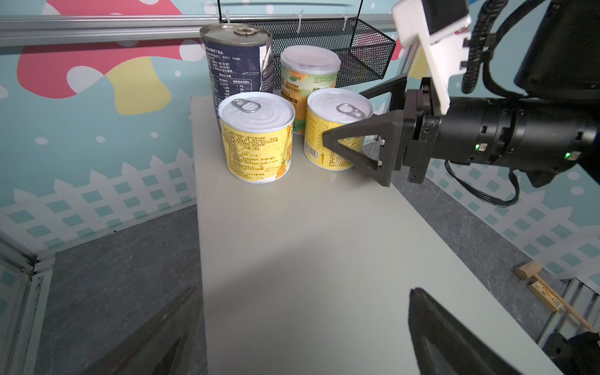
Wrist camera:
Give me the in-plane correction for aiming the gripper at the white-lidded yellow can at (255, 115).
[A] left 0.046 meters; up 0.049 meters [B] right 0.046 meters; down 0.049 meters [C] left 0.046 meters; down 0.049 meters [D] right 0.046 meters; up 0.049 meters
[A]
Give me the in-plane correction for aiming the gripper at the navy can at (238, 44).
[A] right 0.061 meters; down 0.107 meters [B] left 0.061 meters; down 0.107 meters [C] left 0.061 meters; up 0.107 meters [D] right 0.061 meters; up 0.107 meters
[C]
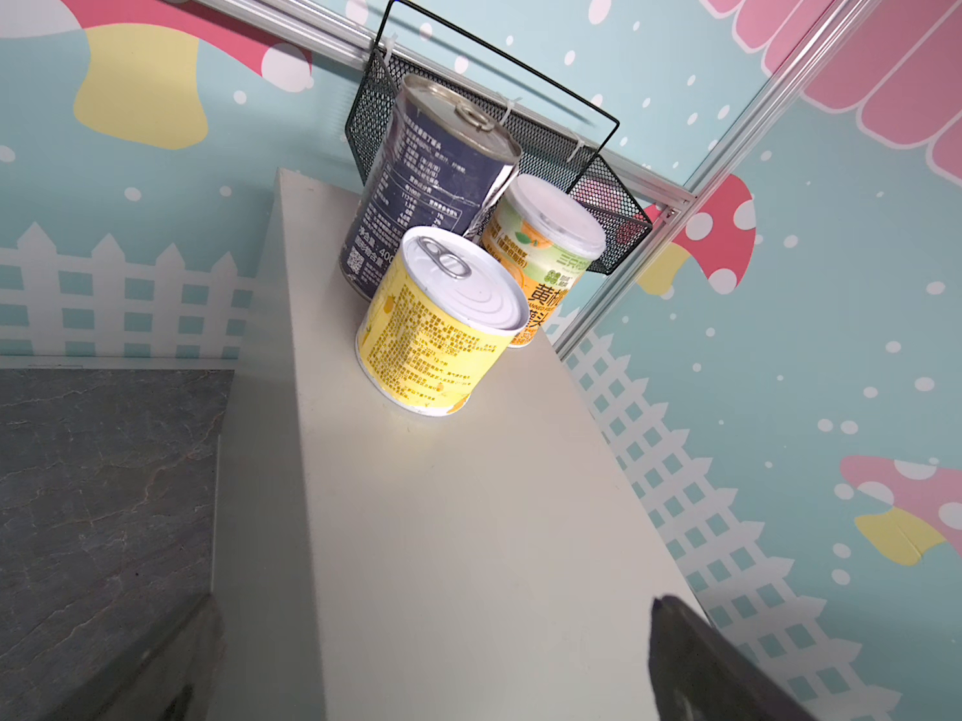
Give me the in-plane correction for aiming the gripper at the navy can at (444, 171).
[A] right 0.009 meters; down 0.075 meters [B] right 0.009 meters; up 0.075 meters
[B]
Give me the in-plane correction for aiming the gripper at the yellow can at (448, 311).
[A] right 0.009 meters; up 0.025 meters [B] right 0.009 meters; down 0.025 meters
[A]
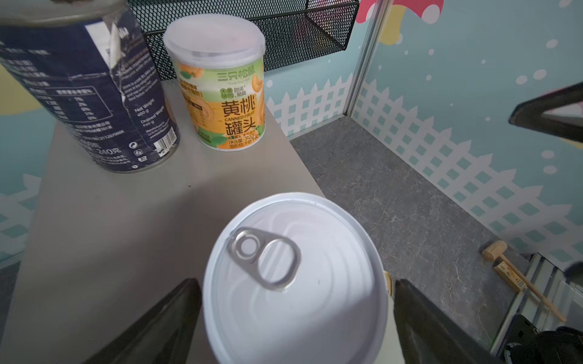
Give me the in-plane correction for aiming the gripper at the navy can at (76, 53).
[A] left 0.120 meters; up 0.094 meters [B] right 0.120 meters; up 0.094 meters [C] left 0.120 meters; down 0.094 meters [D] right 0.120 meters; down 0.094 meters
[A]
